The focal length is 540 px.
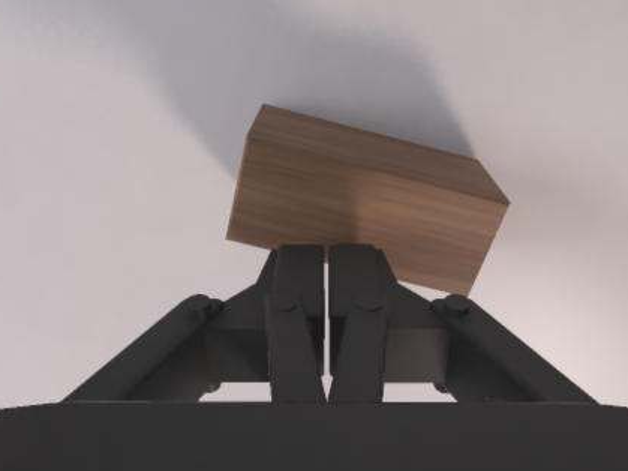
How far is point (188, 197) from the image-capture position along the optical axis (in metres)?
0.152

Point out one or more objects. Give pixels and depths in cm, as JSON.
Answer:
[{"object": "block", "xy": [366, 198], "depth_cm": 11.8}]

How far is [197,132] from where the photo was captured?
0.144m

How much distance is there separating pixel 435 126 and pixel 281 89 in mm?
41

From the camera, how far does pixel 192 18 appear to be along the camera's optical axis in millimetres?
131

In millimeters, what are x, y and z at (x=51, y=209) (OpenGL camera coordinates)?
(-75, 7, -155)

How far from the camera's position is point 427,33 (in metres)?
0.131

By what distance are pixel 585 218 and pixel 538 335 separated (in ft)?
0.133

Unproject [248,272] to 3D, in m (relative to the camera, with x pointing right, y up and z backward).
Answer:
(-0.020, -0.011, -0.162)

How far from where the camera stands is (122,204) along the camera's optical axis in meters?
0.154

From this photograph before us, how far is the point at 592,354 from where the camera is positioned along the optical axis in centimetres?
17.2

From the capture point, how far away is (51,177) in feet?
0.495

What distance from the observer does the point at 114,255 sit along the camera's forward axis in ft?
0.529
